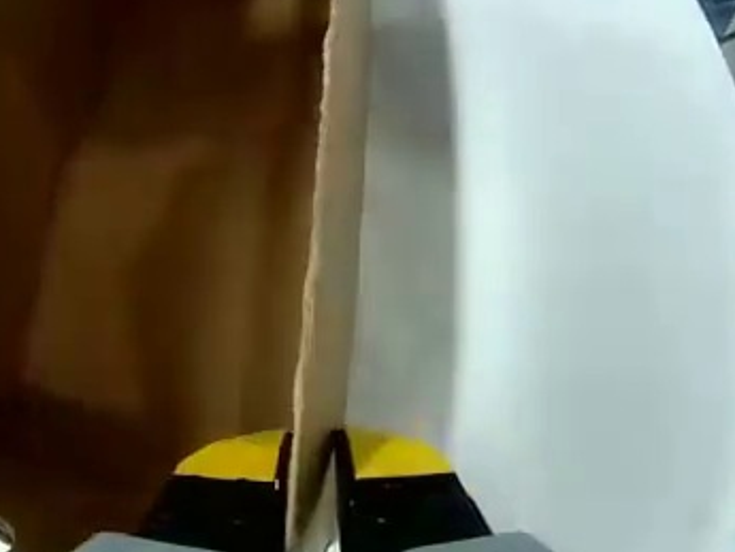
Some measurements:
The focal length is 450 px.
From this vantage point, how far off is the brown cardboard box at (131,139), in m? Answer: About 0.182m.
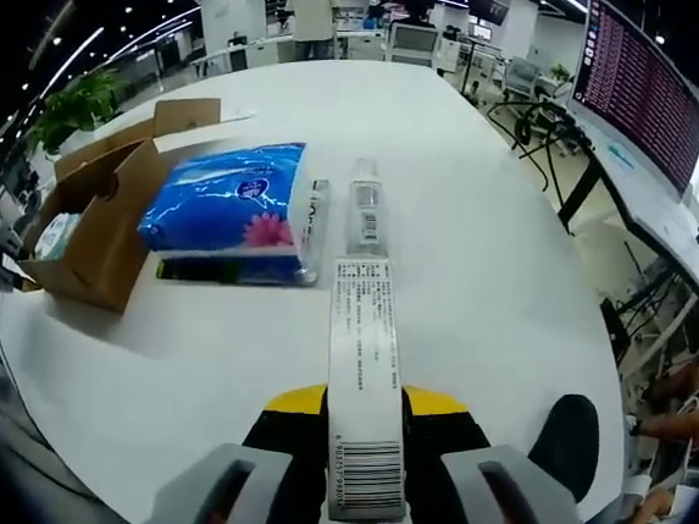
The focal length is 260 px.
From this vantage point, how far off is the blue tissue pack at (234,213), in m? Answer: About 0.153m.
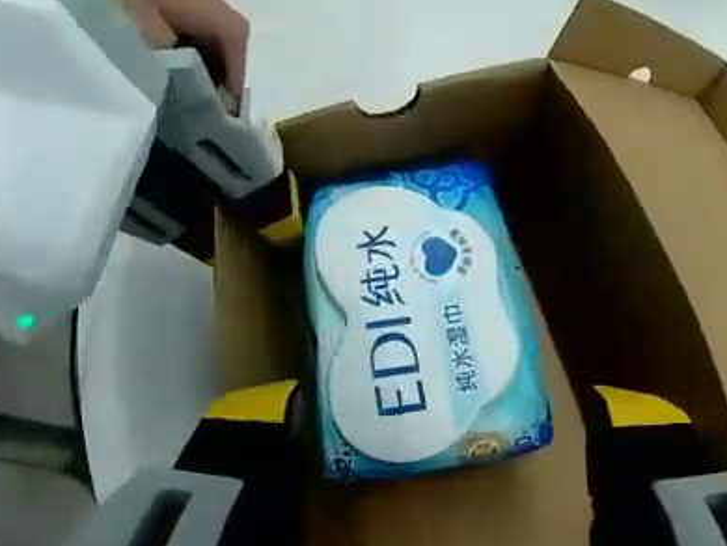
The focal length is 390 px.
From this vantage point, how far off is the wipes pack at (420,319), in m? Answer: About 0.144m.
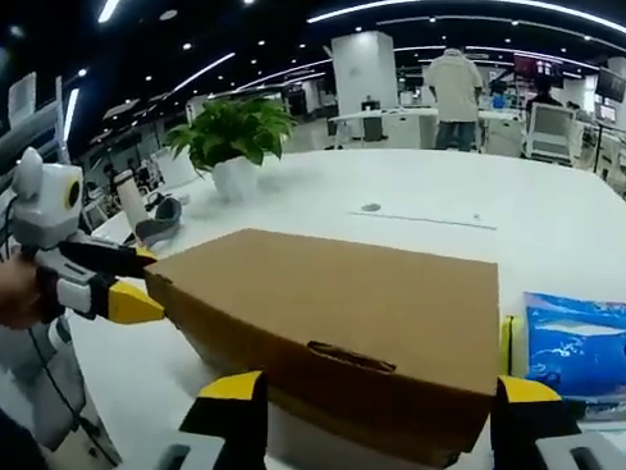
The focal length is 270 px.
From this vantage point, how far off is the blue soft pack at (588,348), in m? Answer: About 0.109m.
